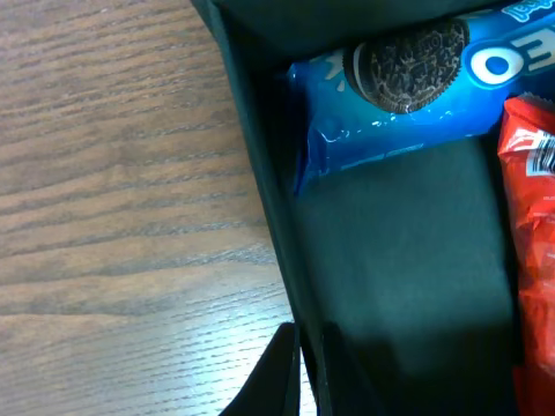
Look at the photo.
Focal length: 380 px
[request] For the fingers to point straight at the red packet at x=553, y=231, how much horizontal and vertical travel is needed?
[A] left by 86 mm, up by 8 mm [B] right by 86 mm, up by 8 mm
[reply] B
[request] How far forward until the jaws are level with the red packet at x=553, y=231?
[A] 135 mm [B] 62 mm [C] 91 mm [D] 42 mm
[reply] D
